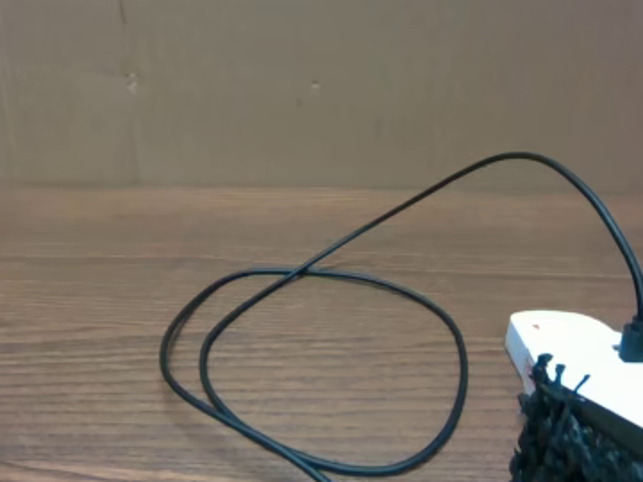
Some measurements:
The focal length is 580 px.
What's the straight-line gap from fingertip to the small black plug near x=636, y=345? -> Around 10.8 in
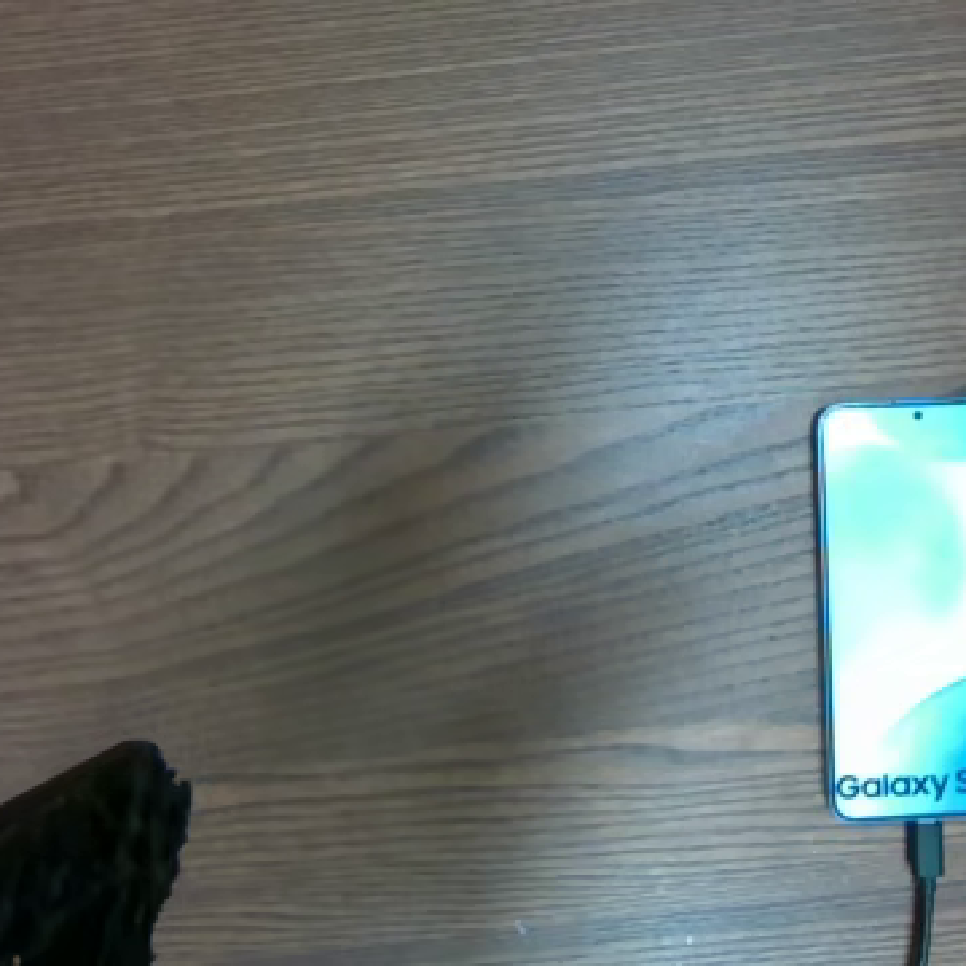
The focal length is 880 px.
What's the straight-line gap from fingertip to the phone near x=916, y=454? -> Around 10.3 in
